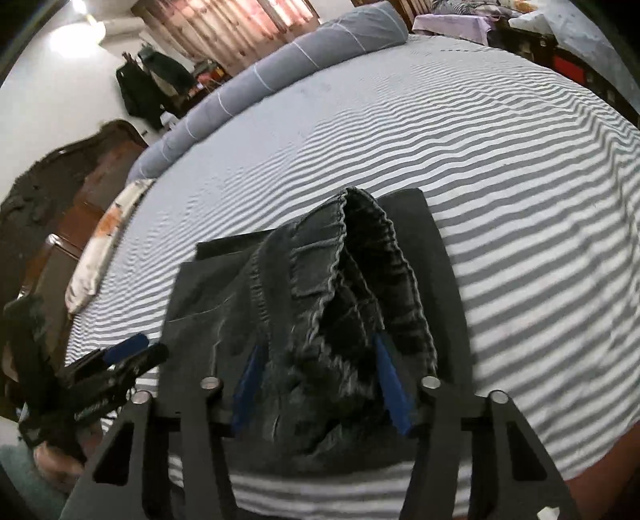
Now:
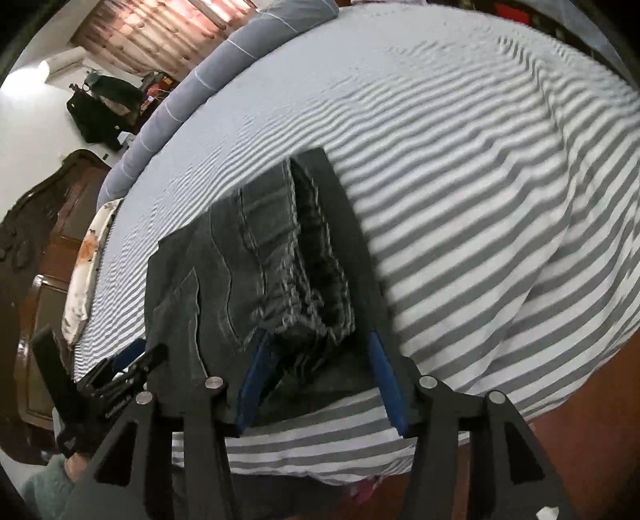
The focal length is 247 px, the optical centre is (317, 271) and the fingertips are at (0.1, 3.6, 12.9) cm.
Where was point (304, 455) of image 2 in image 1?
[344, 508]
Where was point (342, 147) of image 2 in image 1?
[438, 195]
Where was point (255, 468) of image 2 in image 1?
[280, 512]
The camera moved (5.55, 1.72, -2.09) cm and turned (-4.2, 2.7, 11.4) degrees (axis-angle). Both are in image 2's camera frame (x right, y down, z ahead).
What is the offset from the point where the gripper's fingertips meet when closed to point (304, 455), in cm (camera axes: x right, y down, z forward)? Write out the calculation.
Same point in image 1: (344, 508)
Lens distortion: too large to triangulate
Estimated depth ~ 14.3 cm
Right of the camera ~ -1.0 cm
Down from the camera ~ 13.4 cm
Offset = (right, down, depth) - fingertips = (-1.0, 13.4, 14.3) - (0.1, 3.6, 12.9) = (-1.1, 9.8, 1.4) cm
Would the fingertips close on that exact spot? no
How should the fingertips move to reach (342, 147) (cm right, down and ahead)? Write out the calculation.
Same point in image 1: (438, 195)
Lens distortion: too large to triangulate
Estimated depth ~ 21.2 cm
Right of the camera ~ 2.3 cm
Down from the camera ~ -11.7 cm
Offset = (right, down, depth) - fingertips = (2.3, -11.7, 21.2) - (0.1, 3.6, 12.9) = (2.2, -15.3, 8.3) cm
Would the fingertips close on that exact spot? no
